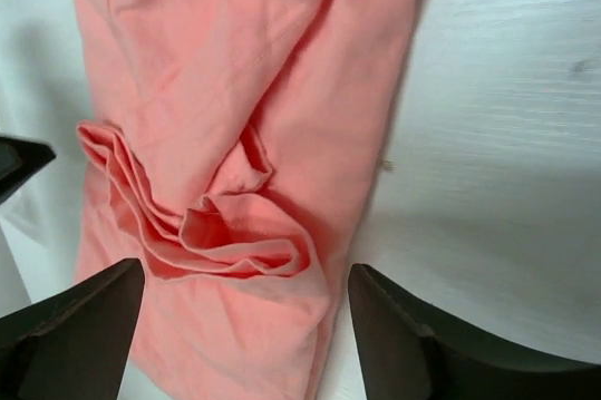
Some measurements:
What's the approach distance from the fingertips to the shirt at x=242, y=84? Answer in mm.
93

